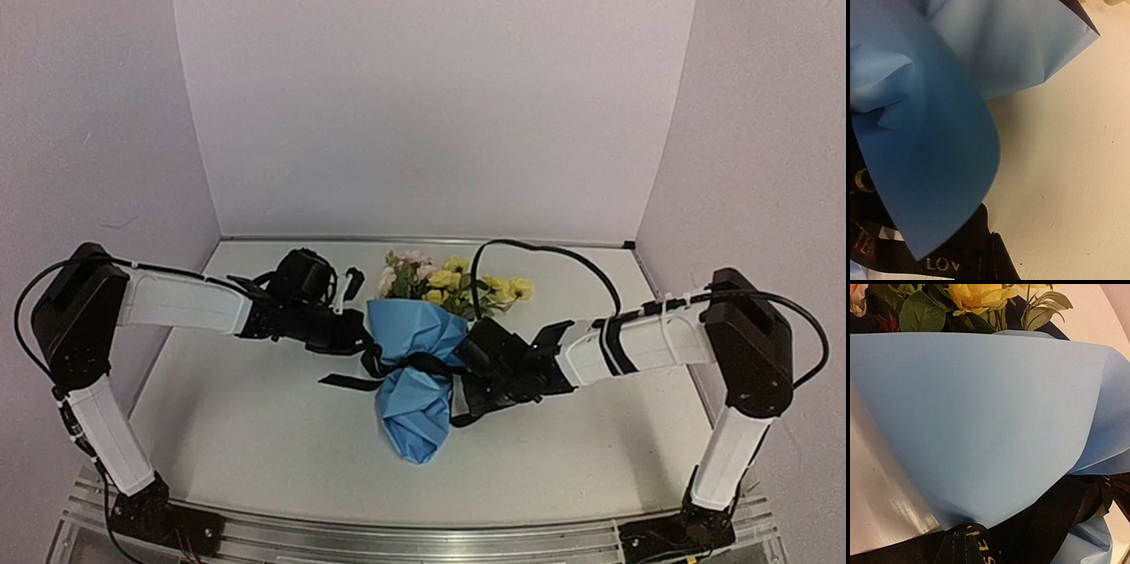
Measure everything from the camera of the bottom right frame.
Operator: Give me the range from the camera to the black ribbon at (x=1056, y=518). Answer in mm. Write numbers in words.
Robot: one hundred thirty-seven millimetres
Operator: Can you estimate how far the black ribbon at (x=1056, y=518) is from point (x=898, y=525)? Answer in mm. Write numbers in words.
Robot: one hundred twelve millimetres
Operator: Point (x=1036, y=304) is how far from the camera? Answer in mm. Write numbers in words.
Robot: two hundred thirty-four millimetres
Operator: which one is more distant the light blue paper at (x=981, y=416) or point (x=898, y=525)
Robot: point (x=898, y=525)
Operator: Please compare point (x=1097, y=347) and point (x=919, y=319) and say which is nearer to the camera.
Robot: point (x=1097, y=347)
